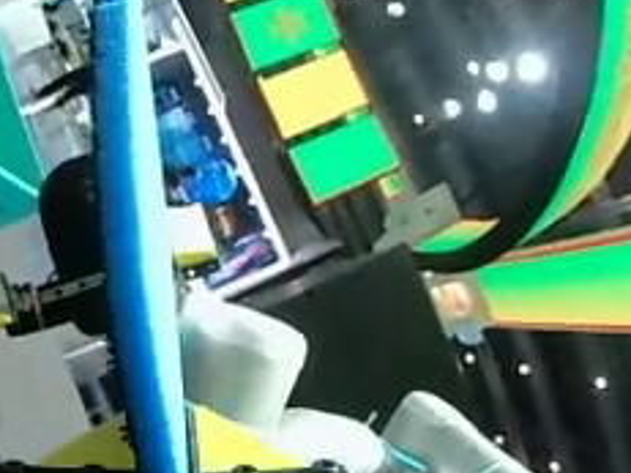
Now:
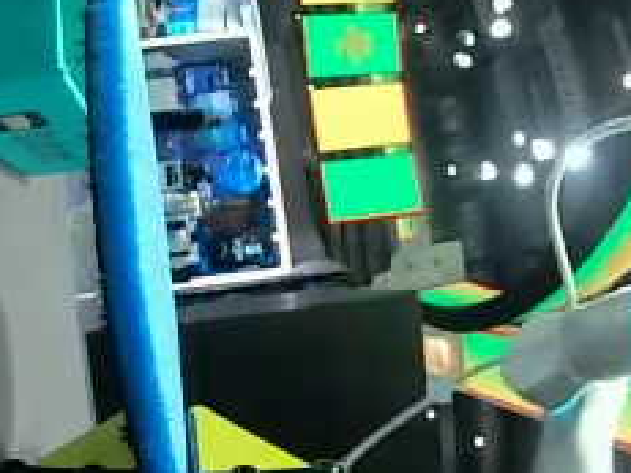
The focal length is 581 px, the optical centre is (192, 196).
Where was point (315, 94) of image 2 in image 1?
[265, 84]
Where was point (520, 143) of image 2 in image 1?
[475, 72]
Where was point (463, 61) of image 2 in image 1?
[396, 10]
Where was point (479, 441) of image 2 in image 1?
[524, 369]
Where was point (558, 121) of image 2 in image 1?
[505, 40]
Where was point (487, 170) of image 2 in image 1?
[451, 108]
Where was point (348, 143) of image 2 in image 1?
[310, 122]
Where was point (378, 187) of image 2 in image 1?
[351, 155]
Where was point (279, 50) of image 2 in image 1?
[219, 52]
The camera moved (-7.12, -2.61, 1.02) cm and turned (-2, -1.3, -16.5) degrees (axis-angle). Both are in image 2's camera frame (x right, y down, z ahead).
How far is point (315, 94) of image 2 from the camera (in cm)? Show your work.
In image 1: (265, 84)
Lens distortion: small
Without the rotation = (265, 84) rotated by (2, 1.3, 16.5) degrees = (311, 90)
Disparity in x = 311 - 315 = -4 px, too small to triangulate
Depth by eye ≈ 716.9 cm
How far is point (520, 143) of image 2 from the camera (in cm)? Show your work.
In image 1: (475, 72)
Lens distortion: too large to triangulate
Depth by eye ≈ 548.8 cm
